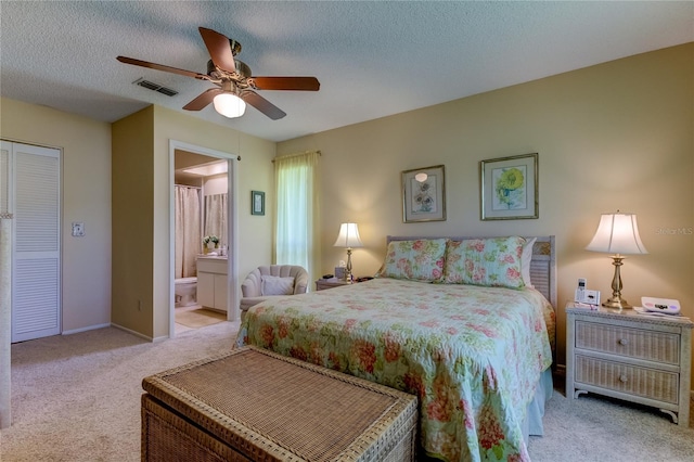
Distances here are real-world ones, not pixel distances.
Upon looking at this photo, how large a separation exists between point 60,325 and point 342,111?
4.18m

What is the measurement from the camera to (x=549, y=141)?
289 cm

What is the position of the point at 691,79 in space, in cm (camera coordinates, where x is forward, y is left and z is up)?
(237, -254, 111)

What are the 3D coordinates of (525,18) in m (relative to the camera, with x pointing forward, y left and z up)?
(2.12, -1.18, 1.40)

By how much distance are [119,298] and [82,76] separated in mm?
2575

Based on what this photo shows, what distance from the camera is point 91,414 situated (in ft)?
6.93

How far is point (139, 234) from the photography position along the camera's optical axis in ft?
12.3

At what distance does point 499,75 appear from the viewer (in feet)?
9.41

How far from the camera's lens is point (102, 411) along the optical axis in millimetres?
2154

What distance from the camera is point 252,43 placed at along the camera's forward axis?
237 cm

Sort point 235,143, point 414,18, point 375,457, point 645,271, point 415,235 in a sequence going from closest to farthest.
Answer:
point 375,457 → point 414,18 → point 645,271 → point 415,235 → point 235,143

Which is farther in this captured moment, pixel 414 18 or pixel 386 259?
pixel 386 259

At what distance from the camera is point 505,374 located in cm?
138

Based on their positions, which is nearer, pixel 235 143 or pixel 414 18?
pixel 414 18

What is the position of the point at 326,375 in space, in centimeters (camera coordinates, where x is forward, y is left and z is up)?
(153, 10, -69)

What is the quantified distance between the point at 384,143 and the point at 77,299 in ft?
13.8

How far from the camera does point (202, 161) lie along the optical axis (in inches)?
213

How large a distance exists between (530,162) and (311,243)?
2774 millimetres

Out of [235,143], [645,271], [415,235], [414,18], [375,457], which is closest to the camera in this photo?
[375,457]

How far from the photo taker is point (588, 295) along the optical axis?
96.0 inches

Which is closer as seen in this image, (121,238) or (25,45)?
(25,45)

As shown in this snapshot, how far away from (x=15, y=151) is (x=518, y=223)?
210 inches

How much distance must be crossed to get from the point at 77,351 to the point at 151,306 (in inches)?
29.4
